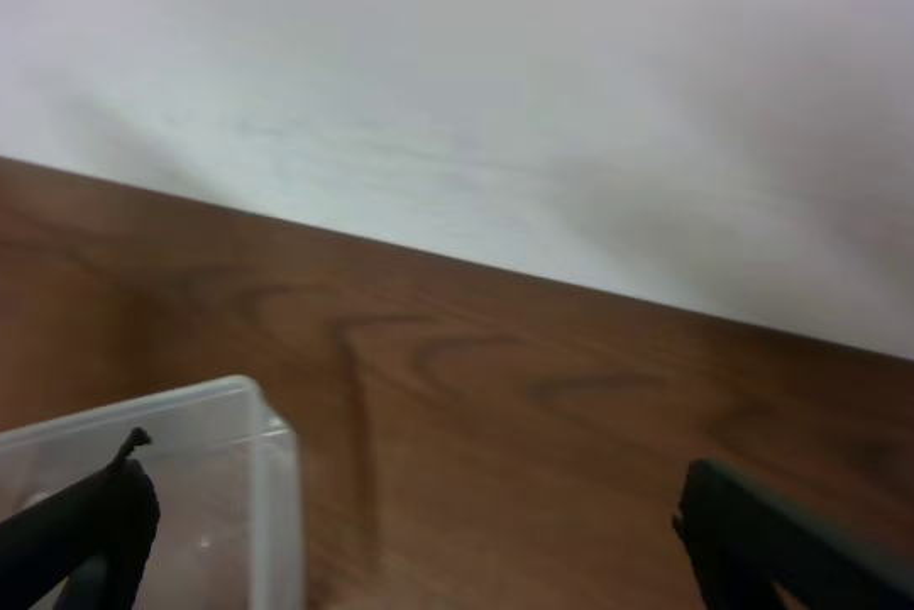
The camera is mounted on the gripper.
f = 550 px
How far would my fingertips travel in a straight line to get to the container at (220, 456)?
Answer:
17.7 inches
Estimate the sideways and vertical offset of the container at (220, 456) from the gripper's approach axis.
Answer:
6.9 inches left; 10.3 inches down
